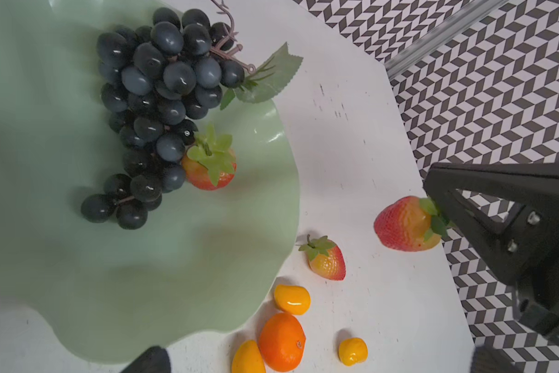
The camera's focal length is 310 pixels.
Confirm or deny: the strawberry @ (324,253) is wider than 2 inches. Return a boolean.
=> False
